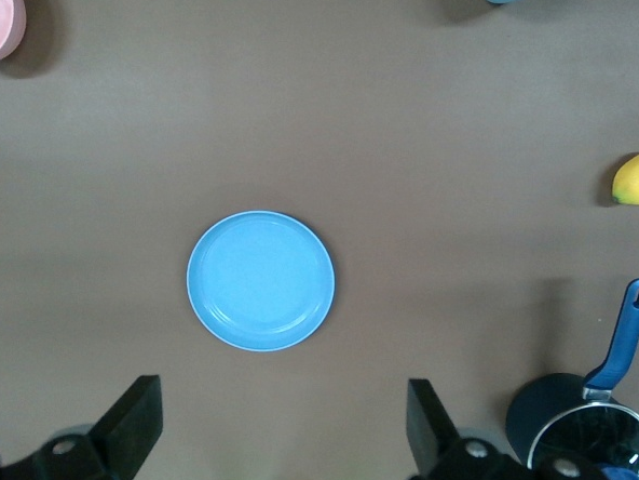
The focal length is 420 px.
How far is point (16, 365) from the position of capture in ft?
2.010

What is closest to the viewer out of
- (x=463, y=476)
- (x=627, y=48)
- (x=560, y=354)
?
(x=463, y=476)

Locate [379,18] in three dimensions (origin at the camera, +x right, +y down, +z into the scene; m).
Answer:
(0.074, -0.274, 0.513)

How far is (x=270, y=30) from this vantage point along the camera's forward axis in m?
0.517

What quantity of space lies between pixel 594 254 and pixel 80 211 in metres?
0.707

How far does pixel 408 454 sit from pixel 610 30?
0.641 metres

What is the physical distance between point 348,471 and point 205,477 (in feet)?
0.731

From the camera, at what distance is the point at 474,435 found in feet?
2.069

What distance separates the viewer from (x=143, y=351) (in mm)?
607

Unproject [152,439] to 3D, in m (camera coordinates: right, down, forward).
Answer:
(-0.057, 0.069, 0.143)

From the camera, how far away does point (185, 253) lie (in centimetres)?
57.6

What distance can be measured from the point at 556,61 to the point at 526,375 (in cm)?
43.2

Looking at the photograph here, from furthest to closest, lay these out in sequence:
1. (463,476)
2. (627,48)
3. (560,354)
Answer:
(560,354), (627,48), (463,476)

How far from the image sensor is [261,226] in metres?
0.559

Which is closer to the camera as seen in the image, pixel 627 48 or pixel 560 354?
pixel 627 48

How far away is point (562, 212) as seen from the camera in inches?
22.11

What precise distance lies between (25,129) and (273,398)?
50.5 centimetres

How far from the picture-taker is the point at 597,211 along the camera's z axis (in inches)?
22.09

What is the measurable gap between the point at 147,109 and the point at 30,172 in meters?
0.184

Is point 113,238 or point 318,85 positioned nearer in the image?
point 318,85

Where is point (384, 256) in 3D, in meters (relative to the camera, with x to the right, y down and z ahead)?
(0.089, 0.023, 0.576)

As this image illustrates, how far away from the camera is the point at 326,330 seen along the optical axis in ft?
1.962

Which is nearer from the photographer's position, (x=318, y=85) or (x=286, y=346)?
(x=318, y=85)
